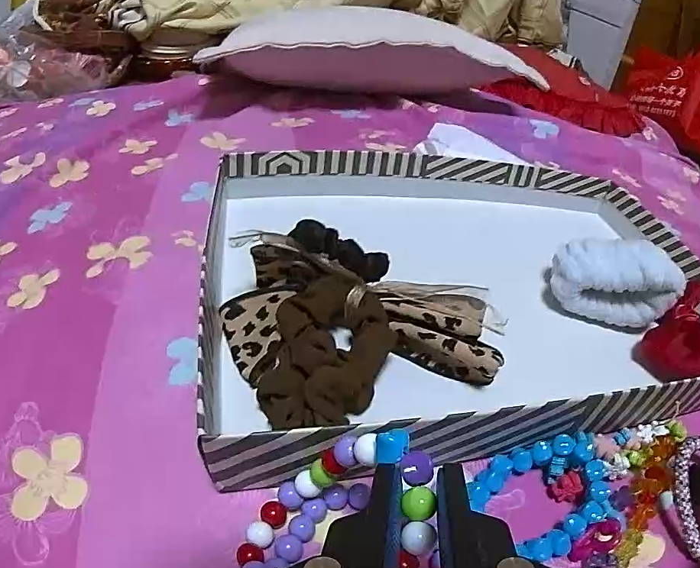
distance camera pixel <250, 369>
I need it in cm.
19.8 cm
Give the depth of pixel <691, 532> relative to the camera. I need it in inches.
5.5 in
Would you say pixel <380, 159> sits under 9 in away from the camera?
no
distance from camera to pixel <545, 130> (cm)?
53.6 cm
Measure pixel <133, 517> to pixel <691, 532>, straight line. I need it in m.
0.227 m
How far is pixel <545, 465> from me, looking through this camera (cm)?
17.1 cm
